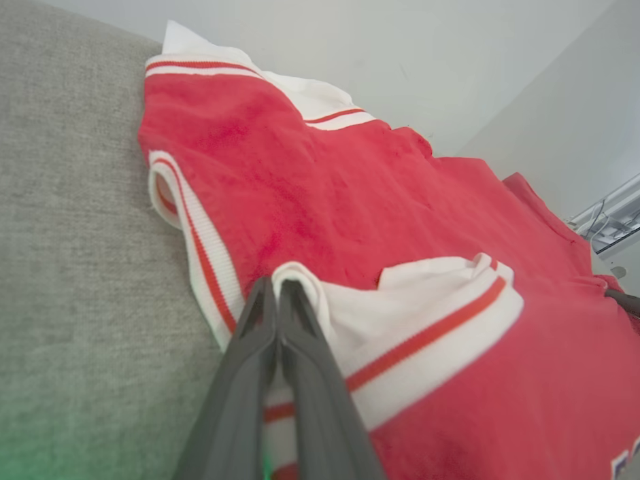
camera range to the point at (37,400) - 60 mm
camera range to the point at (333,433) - 57 mm
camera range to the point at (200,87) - 144 mm
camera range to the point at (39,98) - 103 mm
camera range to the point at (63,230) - 81 mm
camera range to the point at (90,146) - 101 mm
